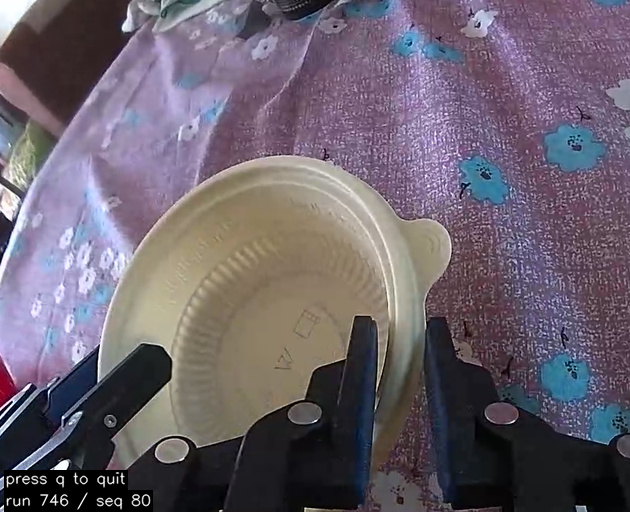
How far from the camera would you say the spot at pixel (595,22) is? 17.3 cm
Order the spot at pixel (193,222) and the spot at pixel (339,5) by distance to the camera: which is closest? The spot at pixel (193,222)
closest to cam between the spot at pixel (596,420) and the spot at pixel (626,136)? The spot at pixel (596,420)
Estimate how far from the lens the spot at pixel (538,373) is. 12.7 cm
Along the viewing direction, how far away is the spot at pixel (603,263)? 13.1 cm
